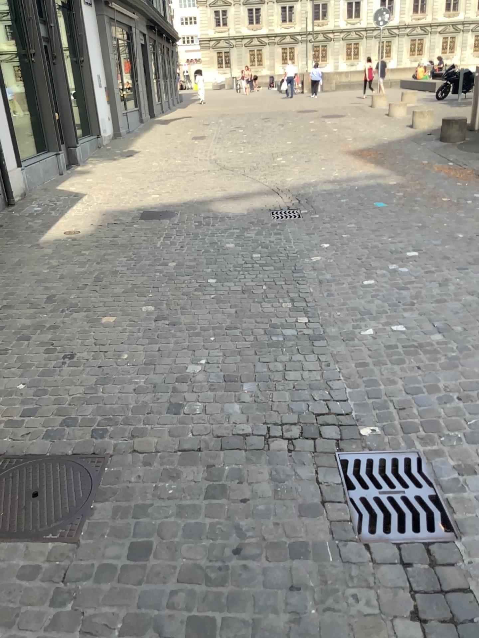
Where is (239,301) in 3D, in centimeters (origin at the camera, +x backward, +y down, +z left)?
(-403, -8, -1)

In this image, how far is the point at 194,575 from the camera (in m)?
1.81

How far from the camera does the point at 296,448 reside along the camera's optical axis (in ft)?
8.02

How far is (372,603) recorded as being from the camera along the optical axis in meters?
1.71

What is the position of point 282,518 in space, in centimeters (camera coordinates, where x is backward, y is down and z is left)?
(-204, 80, -17)

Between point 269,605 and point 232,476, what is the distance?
2.09 ft

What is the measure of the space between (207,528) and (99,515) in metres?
0.43

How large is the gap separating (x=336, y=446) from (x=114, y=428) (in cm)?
108

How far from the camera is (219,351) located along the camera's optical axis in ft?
10.8

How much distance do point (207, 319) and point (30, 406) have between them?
53.9 inches

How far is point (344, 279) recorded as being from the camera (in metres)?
4.38

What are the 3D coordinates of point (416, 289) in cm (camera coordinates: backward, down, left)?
(-404, -18, -136)

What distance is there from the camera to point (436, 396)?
2744mm

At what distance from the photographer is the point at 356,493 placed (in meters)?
2.19

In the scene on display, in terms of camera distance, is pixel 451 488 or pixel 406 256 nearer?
pixel 451 488

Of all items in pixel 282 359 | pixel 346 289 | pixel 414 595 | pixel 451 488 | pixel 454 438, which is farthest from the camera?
pixel 346 289

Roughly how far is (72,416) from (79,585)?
3.49ft

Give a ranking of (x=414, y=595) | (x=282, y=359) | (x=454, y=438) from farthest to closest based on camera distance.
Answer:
(x=282, y=359) > (x=454, y=438) > (x=414, y=595)

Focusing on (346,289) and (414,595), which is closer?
(414,595)

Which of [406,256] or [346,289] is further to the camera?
[406,256]

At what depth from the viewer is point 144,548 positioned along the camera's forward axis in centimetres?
192

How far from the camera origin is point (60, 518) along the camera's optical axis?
2076 millimetres

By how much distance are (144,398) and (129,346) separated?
25.1 inches
